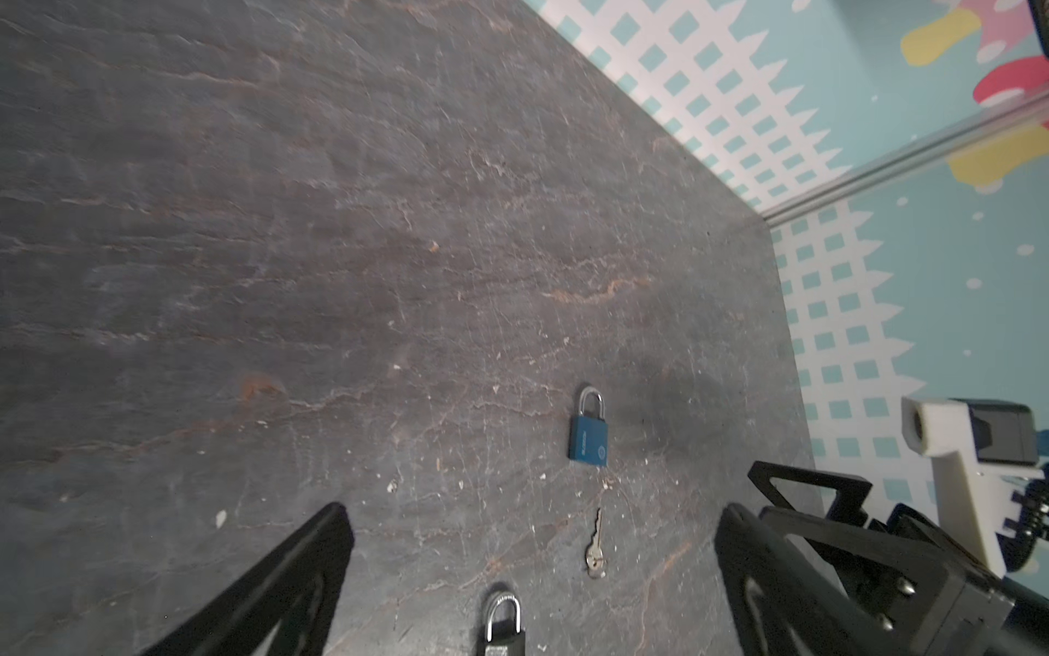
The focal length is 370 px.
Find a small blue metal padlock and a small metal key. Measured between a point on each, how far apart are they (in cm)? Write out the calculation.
Small blue metal padlock: at (588, 443), depth ≈ 31.0 cm
Small metal key: at (595, 558), depth ≈ 30.3 cm
Difference across the image ≈ 8.8 cm
Depth difference = 31.0 − 30.3 = 0.7 cm
Straight-line distance = √(difference across the image² + depth difference²) = √(8.8² + 0.7²) = 8.8 cm
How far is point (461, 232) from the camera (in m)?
0.300
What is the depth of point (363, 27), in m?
0.290
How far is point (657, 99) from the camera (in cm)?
58.8
